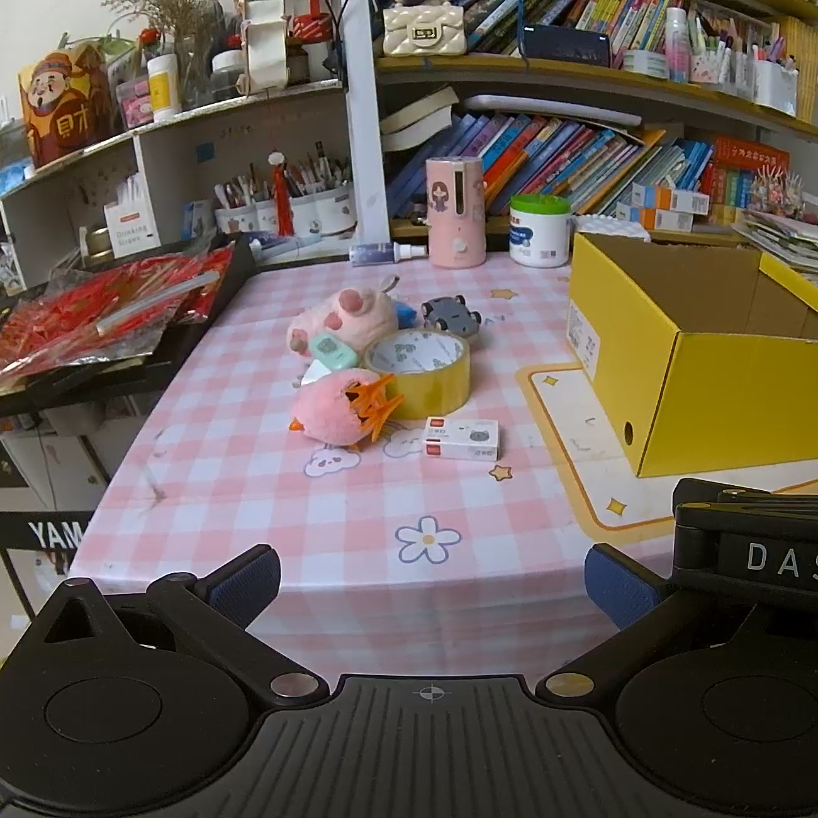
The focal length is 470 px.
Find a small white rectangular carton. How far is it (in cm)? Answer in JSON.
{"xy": [462, 438], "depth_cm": 34.3}
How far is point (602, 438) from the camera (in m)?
0.358
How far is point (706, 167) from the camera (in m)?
0.715
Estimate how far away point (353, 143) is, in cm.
61.7
